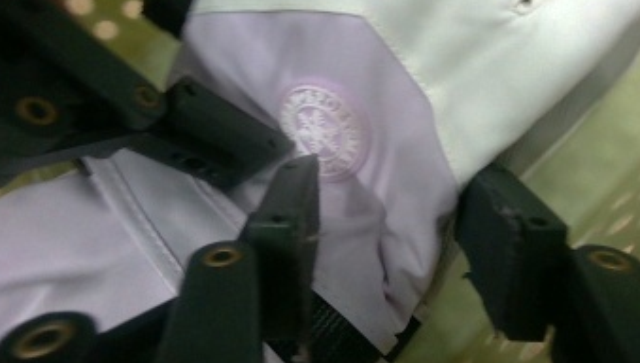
Query: Depth estimate for point (605,106), please. Roughly is fine.
Result: I'd say 153 millimeters.
Query: Is point (301,95) farther from the camera than point (540,2), or is it the other way around?
Result: Point (301,95), I'd say.
Query: Which is at less depth: point (48,116) or point (214,197)?
Result: point (48,116)
Query: How far is the lilac cuff near (372,180) from me, looking through this camera? Roughly is fine.
Result: About 95 millimeters from the camera.
Query: Give an estimate of the distance between the lilac cuff near (372,180) and point (605,106). Roughly is fine.
Result: They're about 119 millimeters apart.
Query: Compute the depth of point (146,93) in camera coordinates. Roughly is fine.
Result: About 91 millimeters.
Query: Please tell me the depth of point (469,155) as seen from the camera. Roughly is fine.
Result: Somewhere near 83 millimeters.
